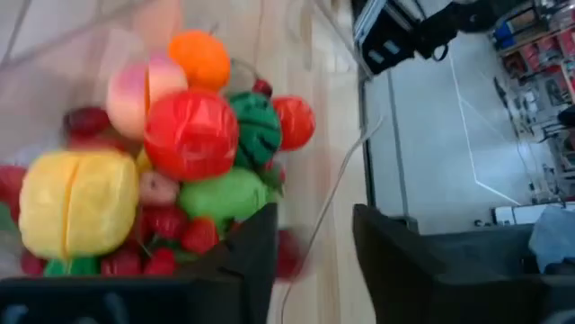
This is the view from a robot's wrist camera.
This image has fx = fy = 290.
If the wrist camera were rolled a half turn about its viewing axis before the shot, which side of the red cherry near (86, 121) would the small red strawberry near (200, 238) appear on, left or right?
=> left
Splitting the image down the middle and listing items per half, on which half's list, left or right, does the small red strawberry near (200, 238) appear?
=> left
If the left half of the photo were blacked out, could you still see the red cherry near (86, 121)?
=> no
